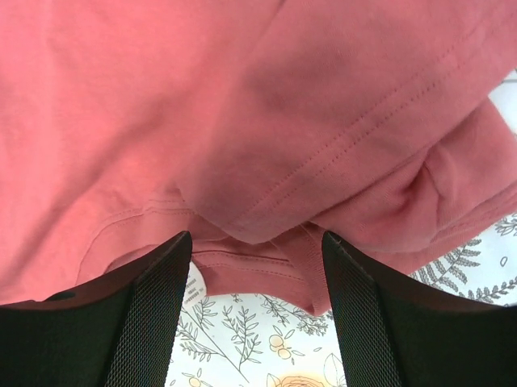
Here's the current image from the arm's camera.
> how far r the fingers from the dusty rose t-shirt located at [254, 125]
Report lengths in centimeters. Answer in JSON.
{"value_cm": 5.4}
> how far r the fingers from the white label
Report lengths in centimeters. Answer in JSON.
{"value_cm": 6.0}
